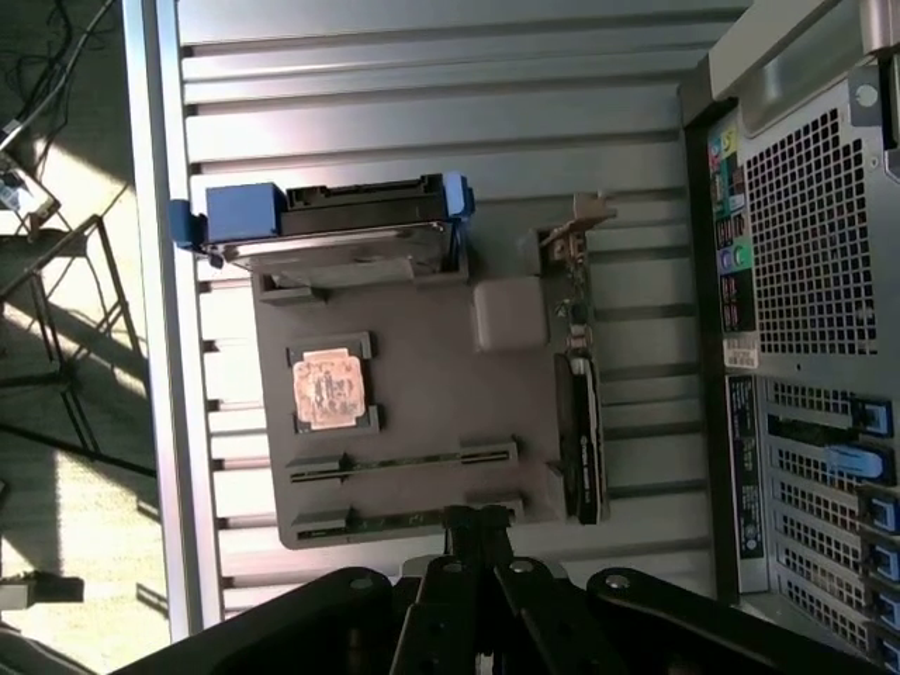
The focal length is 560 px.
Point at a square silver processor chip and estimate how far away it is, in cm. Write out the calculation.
Pixel: (329, 390)
Edge pixels: (325, 351), (333, 428)
Apparent size = sqrt((333 - 325)^2 + (428 - 351)^2) = 77 px
Real size: about 4.9 cm
Distance = focal length * real size / apparent size = 560 * 4.9 / 77 = 35.6 cm
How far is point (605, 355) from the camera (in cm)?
37.4
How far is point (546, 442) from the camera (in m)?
0.36
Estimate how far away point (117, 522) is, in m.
1.19
